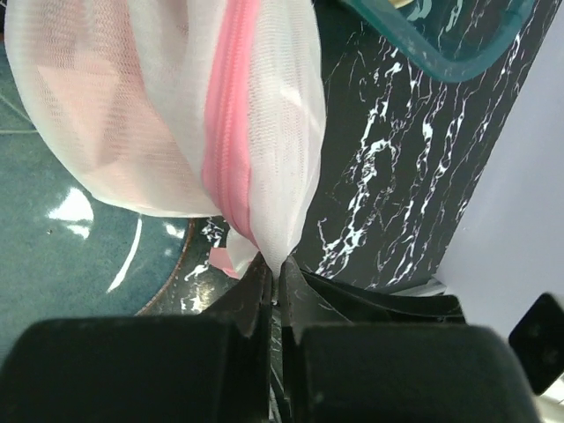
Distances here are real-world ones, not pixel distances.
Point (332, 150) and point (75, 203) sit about 22.3 cm from each other.
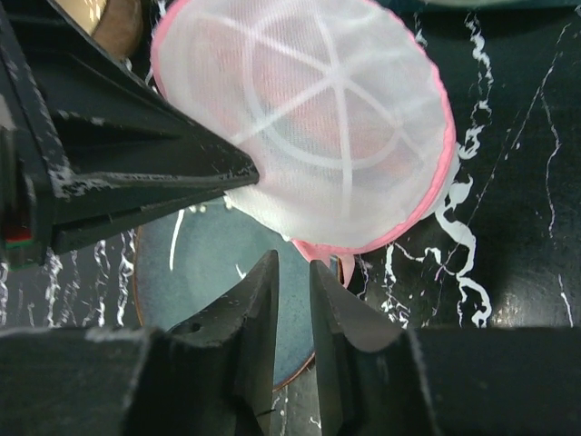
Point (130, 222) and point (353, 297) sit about 8.3 cm from each other.
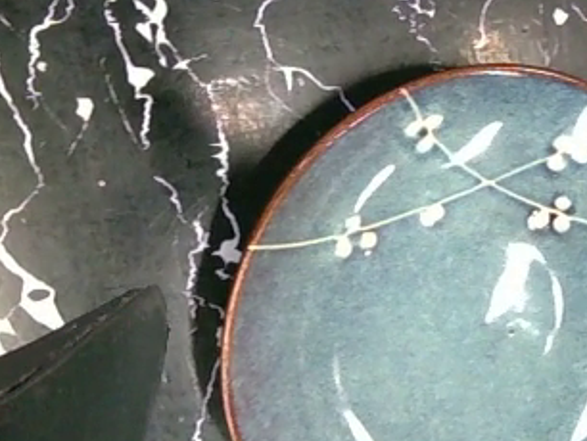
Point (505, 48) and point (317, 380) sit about 15.1 cm from each other.
